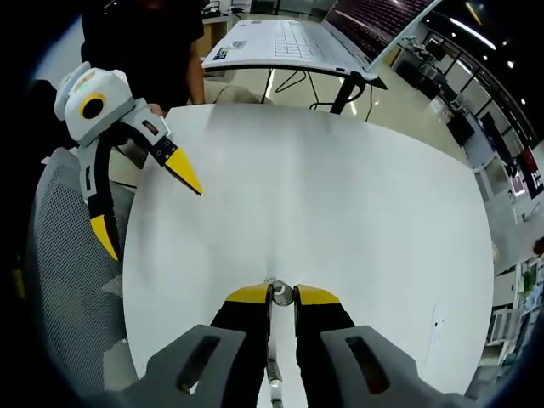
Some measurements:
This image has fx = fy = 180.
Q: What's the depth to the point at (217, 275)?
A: The depth is 21.3 centimeters.
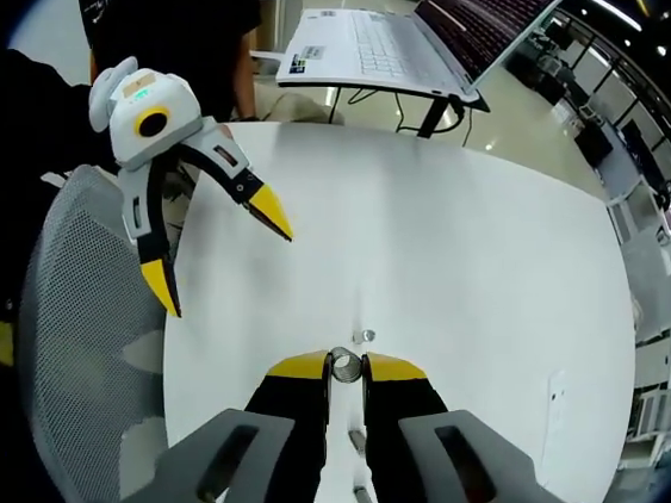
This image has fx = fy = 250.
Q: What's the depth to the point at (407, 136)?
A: The depth is 41.3 centimeters.
